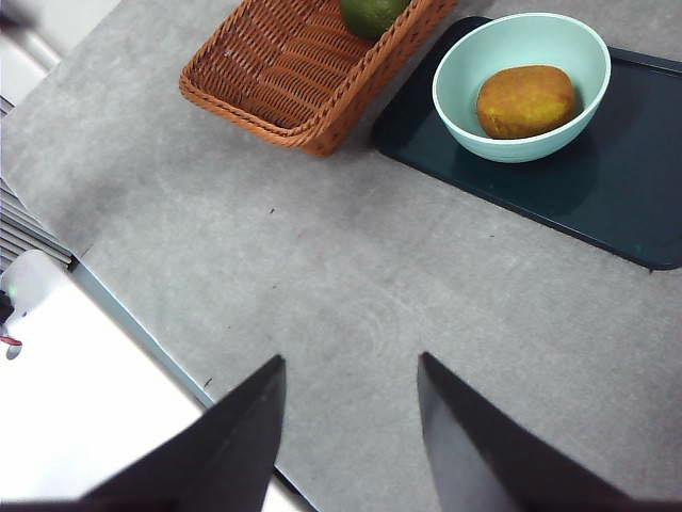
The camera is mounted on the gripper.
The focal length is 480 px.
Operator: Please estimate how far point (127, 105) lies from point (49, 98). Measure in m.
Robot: That's roughly 0.159 m.
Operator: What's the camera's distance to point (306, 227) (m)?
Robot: Approximately 0.421 m.
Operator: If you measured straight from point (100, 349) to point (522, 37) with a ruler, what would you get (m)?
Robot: It's about 0.445 m.
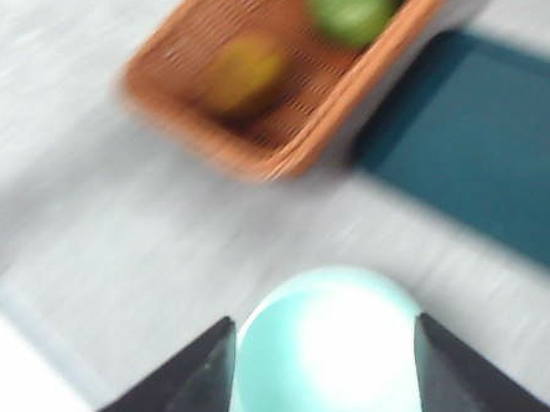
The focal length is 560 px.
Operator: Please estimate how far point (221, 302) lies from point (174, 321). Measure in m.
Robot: That's roughly 0.038 m.
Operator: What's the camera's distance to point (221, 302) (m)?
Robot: Approximately 0.420 m.
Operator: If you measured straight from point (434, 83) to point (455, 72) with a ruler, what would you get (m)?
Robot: It's about 0.019 m.
